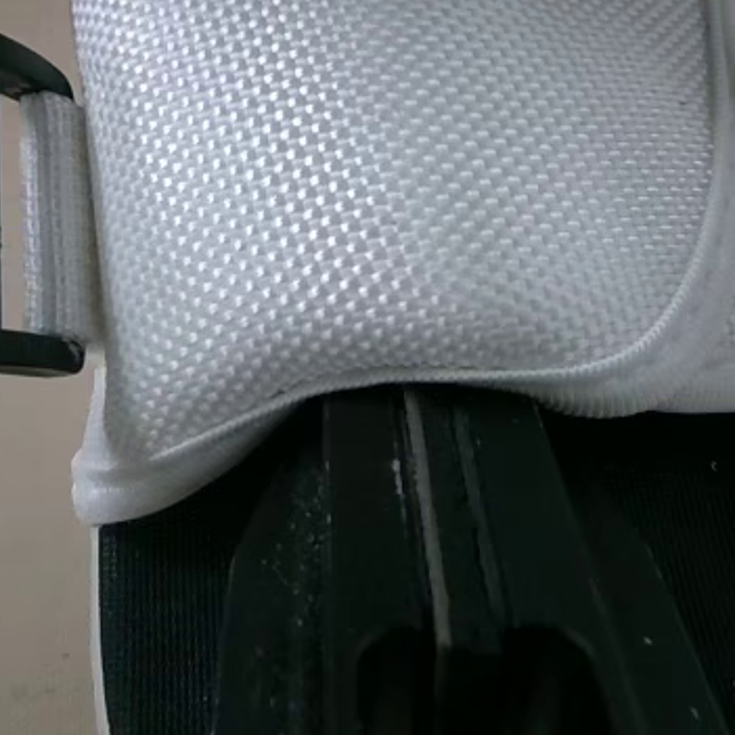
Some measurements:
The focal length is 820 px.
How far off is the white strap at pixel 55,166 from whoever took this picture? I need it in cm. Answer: 8.4
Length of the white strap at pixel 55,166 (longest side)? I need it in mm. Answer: 26
